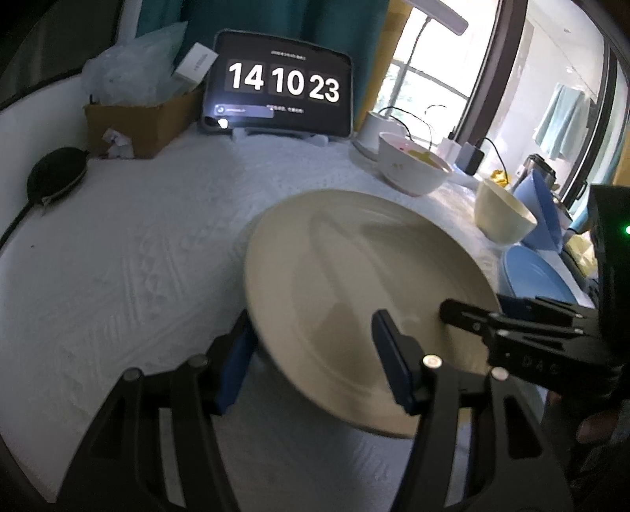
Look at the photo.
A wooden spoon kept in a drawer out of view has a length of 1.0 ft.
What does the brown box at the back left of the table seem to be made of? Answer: Cardboard
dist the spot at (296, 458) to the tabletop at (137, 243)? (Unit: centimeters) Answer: 16.4 centimeters
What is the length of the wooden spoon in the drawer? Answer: The wooden spoon is 1.0 ft long.
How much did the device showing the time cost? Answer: The photo can't tell us what the device cost.
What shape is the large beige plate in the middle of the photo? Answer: Round
